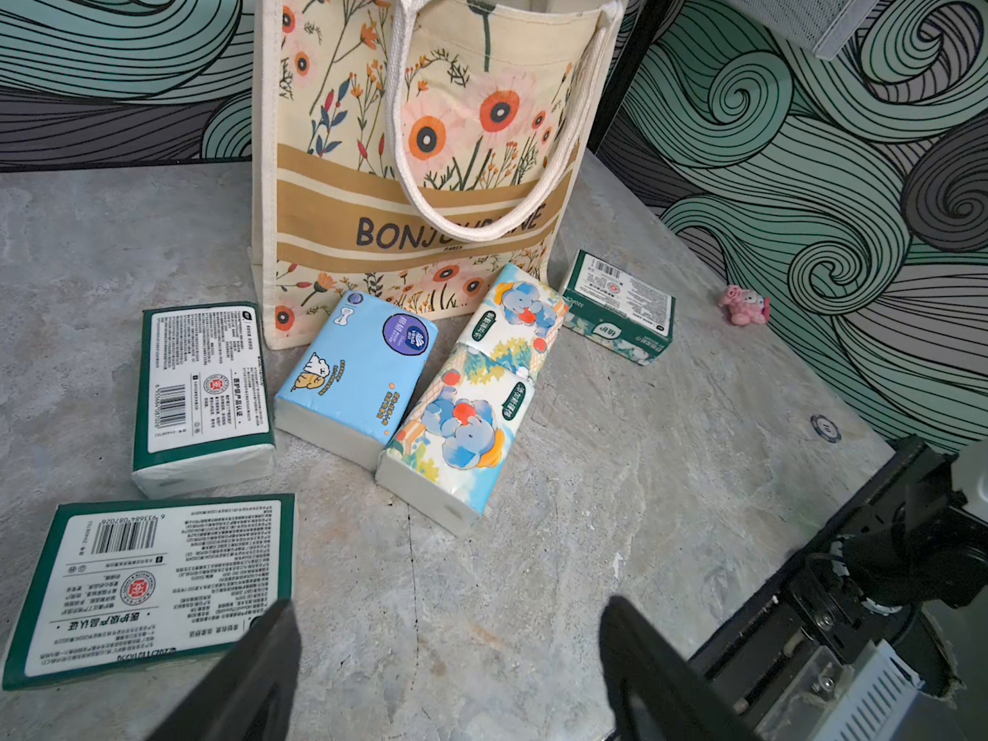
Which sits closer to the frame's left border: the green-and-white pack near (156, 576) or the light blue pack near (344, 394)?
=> The green-and-white pack.
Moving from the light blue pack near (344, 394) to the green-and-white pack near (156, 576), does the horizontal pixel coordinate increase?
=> No.
